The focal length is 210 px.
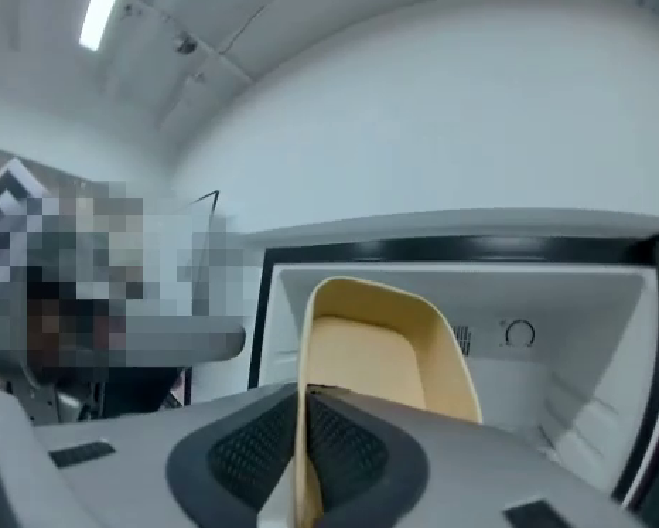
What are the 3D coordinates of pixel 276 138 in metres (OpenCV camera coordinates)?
(-0.302, -0.762, 1.163)

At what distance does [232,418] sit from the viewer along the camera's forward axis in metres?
0.061

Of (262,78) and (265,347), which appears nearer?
(265,347)

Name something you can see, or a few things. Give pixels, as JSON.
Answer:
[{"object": "container wall", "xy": [306, 341]}]

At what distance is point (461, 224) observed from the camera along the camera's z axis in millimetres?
675

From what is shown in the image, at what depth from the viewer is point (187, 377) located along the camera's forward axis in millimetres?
911

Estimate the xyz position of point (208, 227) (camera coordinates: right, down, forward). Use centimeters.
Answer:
(-67.0, -21.4, 107.3)

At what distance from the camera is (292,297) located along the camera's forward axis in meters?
0.275

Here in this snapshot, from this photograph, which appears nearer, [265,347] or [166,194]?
[265,347]

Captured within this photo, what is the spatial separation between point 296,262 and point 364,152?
0.745m

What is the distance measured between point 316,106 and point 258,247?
872 mm

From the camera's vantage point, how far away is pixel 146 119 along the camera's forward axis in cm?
206.7

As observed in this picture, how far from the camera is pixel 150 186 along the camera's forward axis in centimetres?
222.6

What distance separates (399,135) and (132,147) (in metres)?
3.302

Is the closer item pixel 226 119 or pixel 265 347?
pixel 265 347

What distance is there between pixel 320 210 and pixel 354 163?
0.234 m

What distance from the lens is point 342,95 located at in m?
0.960

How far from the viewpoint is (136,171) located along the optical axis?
2.059 metres
